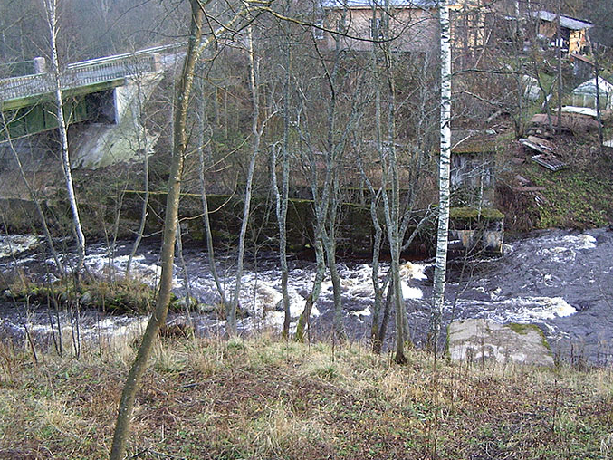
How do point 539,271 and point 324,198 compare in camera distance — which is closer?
point 324,198

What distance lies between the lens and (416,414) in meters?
5.95

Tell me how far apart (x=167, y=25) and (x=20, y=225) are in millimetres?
15812

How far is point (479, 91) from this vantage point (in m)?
20.2

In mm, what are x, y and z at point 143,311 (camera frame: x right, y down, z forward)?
(-4124, 2077, 15360)

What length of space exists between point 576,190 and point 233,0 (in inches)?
828

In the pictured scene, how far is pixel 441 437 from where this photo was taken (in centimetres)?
538

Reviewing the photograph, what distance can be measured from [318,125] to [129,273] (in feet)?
23.8

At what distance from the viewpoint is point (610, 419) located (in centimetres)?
566

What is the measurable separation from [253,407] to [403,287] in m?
11.1

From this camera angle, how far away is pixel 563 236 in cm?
2032

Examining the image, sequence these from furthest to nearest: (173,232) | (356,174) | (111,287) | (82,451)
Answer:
(356,174) > (111,287) > (82,451) > (173,232)

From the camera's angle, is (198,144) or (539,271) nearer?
(198,144)

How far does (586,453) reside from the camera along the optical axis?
4.98 meters

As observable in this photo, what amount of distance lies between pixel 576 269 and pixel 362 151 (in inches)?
302

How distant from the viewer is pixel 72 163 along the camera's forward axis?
83.0 ft

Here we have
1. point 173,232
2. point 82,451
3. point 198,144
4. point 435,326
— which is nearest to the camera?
point 173,232

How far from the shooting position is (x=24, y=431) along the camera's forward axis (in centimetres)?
521

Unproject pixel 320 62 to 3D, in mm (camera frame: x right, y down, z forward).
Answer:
(268, -3260, 11839)

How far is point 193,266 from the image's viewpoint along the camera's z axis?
19099 millimetres

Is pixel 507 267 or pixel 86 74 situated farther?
pixel 86 74

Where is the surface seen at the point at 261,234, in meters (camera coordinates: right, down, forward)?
(-1.57, 0.18, 21.05)

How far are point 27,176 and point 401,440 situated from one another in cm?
2232
